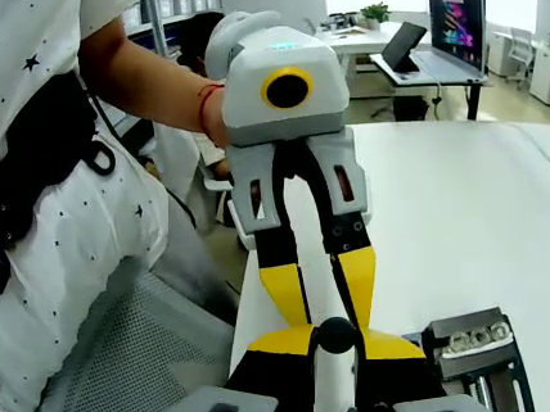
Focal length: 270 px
Which is closer: the spot at 387,313, the spot at 517,93?
Closer: the spot at 387,313

Is the small dark rubber stopper near 333,334 nearer to the point the photo was taken from than the thin red wristband near 202,112? Write 1 for yes and 0 for no.
1

What depth would a depth sensor at the camera report for the spot at 379,108?
The depth is 245.0 cm.

